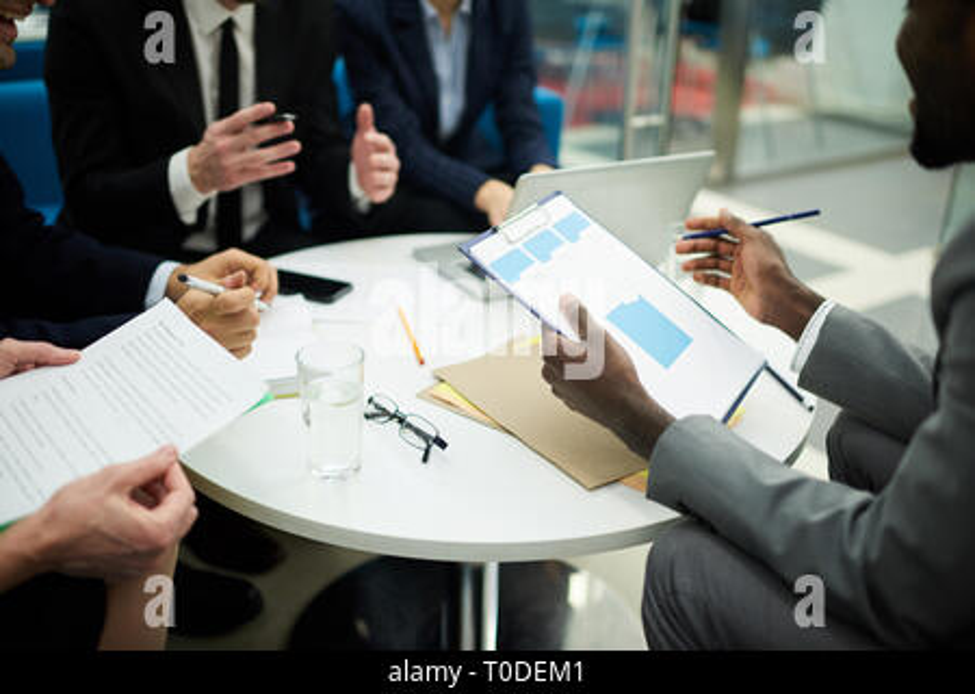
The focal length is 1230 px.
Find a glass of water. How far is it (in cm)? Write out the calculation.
Pixel: (332, 406)
Edges: (330, 343), (336, 478)
Size in pixels = sqrt((336 - 330)**2 + (478 - 343)**2) = 135 px
Actual size ~ 12.4 cm
Depth = focal length * actual size / size in pixels = 1230 * 12.4 / 135 = 113.0 cm
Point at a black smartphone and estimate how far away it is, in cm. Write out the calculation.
Pixel: (313, 287)
Edges: (278, 280), (349, 291)
Size in pixels = sqrt((349 - 278)**2 + (291 - 280)**2) = 72 px
Actual size ~ 8.8 cm
Depth = focal length * actual size / size in pixels = 1230 * 8.8 / 72 = 150.3 cm
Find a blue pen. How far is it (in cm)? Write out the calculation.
Pixel: (752, 224)
Edges: (681, 239), (820, 211)
Size in pixels = sqrt((820 - 681)**2 + (239 - 211)**2) = 142 px
Actual size ~ 15.6 cm
Depth = focal length * actual size / size in pixels = 1230 * 15.6 / 142 = 135.1 cm
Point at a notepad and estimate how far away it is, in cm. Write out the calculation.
Pixel: (620, 306)
Edges: (501, 226), (746, 393)
Size in pixels = sqrt((746 - 501)**2 + (393 - 226)**2) = 297 px
Actual size ~ 29.2 cm
Depth = focal length * actual size / size in pixels = 1230 * 29.2 / 297 = 120.9 cm
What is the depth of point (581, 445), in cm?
120.1
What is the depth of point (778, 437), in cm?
123.5
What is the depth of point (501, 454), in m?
1.191
